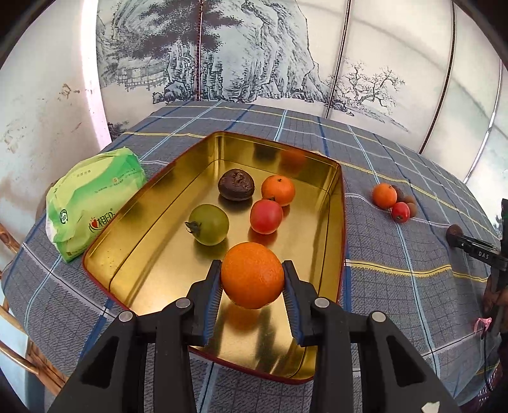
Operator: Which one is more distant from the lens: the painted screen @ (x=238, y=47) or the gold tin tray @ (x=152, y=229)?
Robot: The painted screen
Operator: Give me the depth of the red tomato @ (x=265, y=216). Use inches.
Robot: 7.1 inches
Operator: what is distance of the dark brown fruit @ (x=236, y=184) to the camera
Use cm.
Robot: 21.2 centimetres
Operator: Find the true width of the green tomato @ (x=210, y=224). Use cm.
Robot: 3.8 centimetres
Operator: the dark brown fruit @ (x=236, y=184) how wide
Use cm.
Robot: 4.1 centimetres
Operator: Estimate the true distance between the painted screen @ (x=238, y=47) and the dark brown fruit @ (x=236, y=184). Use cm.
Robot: 59.7 centimetres
